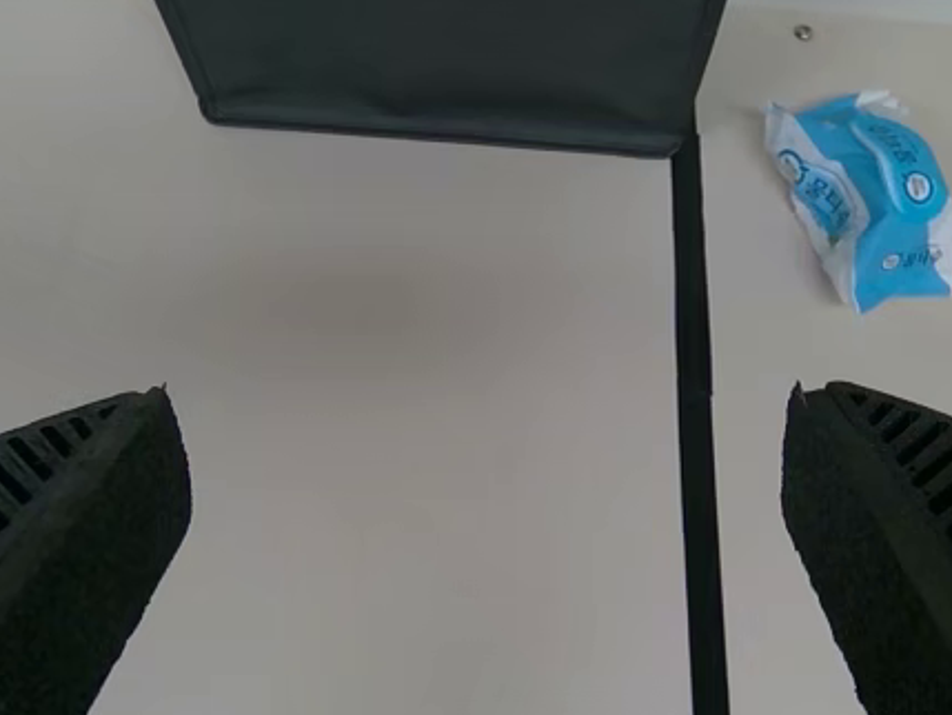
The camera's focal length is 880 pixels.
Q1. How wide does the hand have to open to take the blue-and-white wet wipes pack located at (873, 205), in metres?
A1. 0.081 metres

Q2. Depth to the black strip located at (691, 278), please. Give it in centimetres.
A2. 50.9 centimetres

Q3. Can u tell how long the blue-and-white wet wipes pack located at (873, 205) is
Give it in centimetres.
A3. 12.8 centimetres

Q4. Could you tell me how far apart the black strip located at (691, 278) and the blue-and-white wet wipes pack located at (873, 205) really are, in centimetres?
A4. 10.7 centimetres

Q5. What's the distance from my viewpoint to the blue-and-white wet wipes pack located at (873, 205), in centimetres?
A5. 47.1 centimetres

